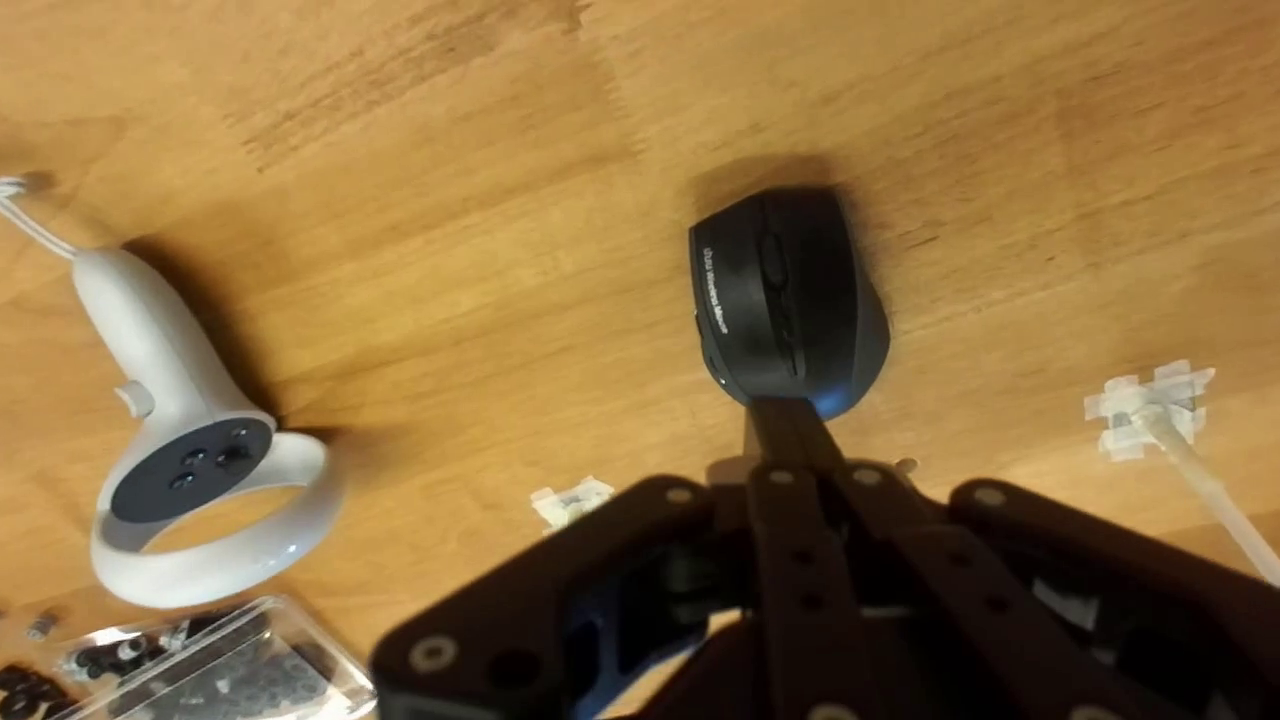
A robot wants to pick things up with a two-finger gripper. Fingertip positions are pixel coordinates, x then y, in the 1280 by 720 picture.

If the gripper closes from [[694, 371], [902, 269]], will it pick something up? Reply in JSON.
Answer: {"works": true}

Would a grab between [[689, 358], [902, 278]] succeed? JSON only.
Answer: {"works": true}

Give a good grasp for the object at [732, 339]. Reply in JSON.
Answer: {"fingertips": [[681, 342], [895, 261]]}

